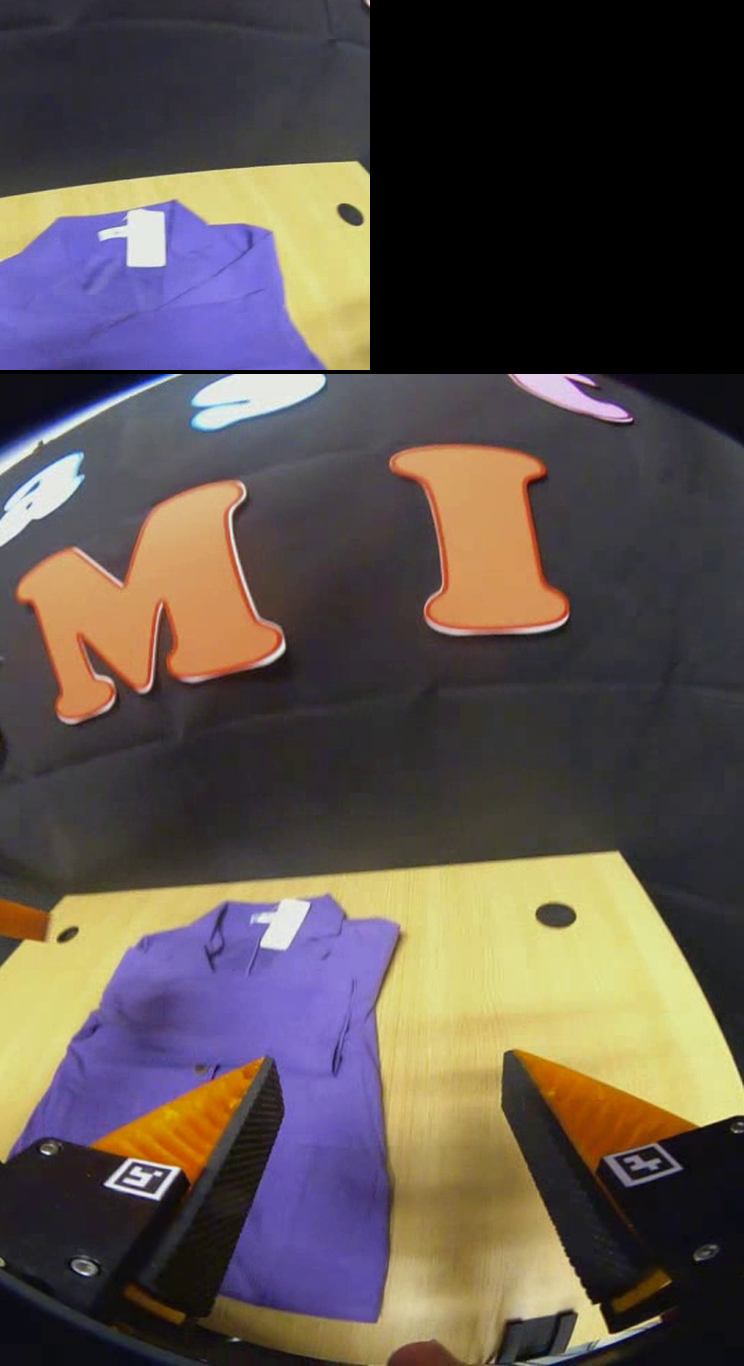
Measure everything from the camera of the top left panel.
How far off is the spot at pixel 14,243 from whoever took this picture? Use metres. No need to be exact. approximately 0.47 m
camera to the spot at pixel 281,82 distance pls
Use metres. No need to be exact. approximately 0.50 m
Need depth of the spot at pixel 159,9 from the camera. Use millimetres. approximately 353 mm
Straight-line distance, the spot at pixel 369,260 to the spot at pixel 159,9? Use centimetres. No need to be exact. approximately 50 cm
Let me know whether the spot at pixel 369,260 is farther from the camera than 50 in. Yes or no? no
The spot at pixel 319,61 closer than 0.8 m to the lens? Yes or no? yes
